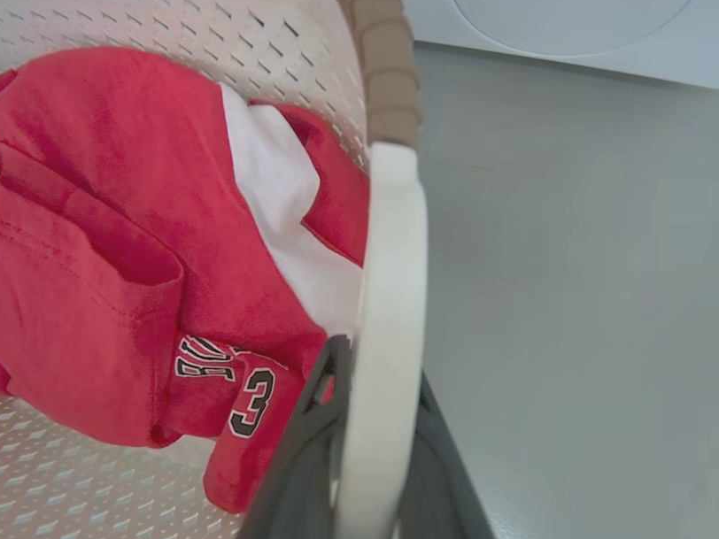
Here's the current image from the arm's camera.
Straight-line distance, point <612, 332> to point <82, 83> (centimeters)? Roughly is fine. Somewhere around 24 cm.
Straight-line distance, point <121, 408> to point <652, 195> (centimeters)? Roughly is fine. Somewhere around 24 cm.
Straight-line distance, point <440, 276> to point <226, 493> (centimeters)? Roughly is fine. Somewhere around 13 cm.
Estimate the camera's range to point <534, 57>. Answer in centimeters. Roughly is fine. The depth is 20 cm.
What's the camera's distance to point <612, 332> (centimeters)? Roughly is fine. 20 cm.
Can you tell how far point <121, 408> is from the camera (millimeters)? Its depth is about 157 mm.
